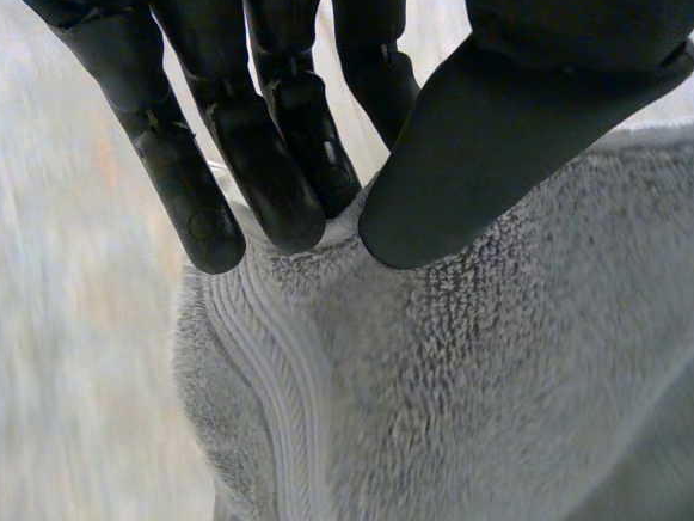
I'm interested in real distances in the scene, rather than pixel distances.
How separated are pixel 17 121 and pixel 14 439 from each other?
15.10 inches

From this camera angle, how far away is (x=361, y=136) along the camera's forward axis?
64.6cm

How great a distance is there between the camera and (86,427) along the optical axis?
52.9cm

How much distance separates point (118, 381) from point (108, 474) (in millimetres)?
101

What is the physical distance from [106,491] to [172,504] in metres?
0.07

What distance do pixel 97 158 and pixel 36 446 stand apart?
346mm

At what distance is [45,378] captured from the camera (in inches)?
21.05

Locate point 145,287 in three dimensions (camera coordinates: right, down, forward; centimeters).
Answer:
(-24.5, 3.3, 57.0)

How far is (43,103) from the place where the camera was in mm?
596

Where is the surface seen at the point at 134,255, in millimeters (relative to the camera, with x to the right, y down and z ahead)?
(-262, -7, 577)

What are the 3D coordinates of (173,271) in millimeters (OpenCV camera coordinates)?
(-213, 14, 578)

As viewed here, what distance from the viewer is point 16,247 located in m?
0.56

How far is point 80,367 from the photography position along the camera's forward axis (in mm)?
542

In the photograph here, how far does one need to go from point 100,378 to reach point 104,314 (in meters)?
0.07

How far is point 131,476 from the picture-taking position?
0.52 metres

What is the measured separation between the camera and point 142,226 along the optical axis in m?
0.58

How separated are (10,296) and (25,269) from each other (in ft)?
0.12

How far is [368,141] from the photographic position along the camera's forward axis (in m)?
0.65
